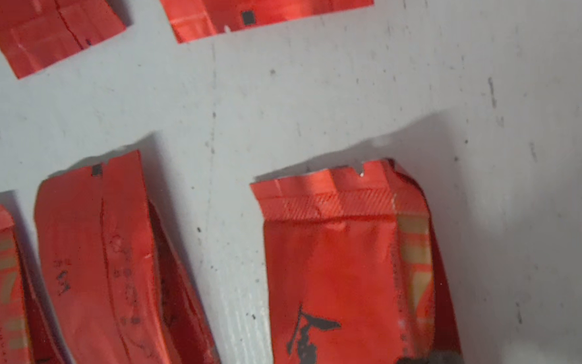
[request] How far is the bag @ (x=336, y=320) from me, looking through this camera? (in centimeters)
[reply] 10.5 cm
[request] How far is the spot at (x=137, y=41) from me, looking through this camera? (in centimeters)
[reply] 13.7 cm
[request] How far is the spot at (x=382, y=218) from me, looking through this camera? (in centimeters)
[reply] 9.8 cm
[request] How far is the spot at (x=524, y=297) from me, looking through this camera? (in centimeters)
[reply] 9.7 cm
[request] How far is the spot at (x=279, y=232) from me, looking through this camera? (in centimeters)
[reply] 11.7 cm
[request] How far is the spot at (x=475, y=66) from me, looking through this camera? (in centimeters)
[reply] 8.9 cm
